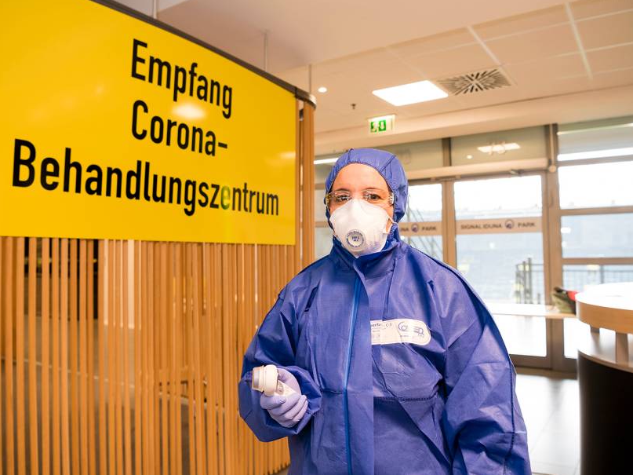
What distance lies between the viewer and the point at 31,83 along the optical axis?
1.78 m

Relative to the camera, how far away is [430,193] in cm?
708

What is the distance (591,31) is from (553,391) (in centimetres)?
366

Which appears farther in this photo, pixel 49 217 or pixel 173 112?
pixel 173 112

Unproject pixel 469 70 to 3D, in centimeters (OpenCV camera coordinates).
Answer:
(151, -165, 464)

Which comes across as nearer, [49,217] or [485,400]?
[485,400]

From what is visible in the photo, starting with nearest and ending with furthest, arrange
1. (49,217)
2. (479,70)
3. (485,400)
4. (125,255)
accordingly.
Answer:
(485,400) < (49,217) < (125,255) < (479,70)

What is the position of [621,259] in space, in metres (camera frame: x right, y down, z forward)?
(3.63, 0.26, 5.63)

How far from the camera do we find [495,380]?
1.14 meters

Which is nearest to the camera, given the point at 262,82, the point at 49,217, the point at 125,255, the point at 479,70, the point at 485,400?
the point at 485,400

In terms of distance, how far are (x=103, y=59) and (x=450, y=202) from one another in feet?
18.5

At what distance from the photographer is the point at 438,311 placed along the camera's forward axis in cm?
121

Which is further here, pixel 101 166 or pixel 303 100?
pixel 303 100

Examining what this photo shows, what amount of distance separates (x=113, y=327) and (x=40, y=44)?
1.22m

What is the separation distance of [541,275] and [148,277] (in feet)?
17.9

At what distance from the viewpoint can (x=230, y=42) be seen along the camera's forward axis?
10.8 ft

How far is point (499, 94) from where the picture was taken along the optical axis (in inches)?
211

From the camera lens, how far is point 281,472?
10.4 feet

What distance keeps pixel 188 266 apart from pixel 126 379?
643 mm

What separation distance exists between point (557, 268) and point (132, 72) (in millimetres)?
5630

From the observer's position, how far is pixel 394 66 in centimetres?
455

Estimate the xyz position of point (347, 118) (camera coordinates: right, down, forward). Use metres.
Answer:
(0.41, -1.60, 6.31)

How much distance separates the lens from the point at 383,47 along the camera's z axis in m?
4.15
